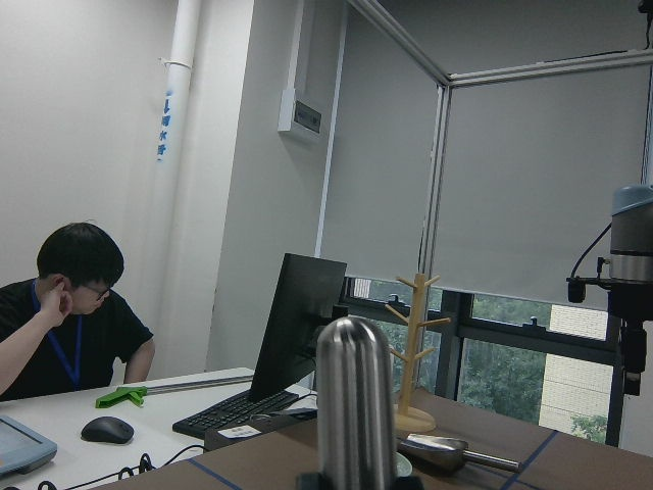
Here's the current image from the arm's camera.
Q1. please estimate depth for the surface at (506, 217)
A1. 245 centimetres

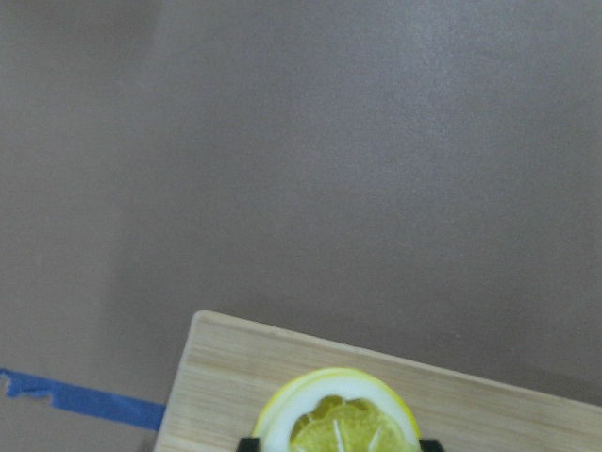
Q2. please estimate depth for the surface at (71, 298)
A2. 19 centimetres

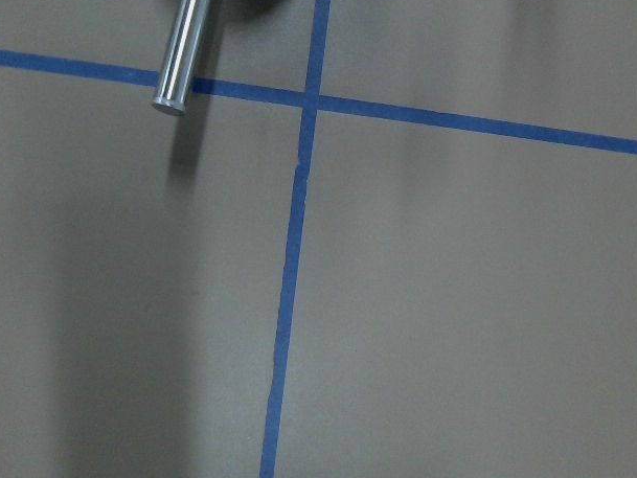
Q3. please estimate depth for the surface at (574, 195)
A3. 35 centimetres

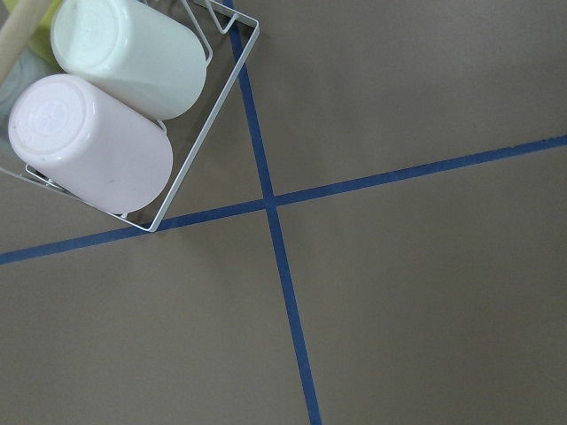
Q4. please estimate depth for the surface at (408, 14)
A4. 41 centimetres

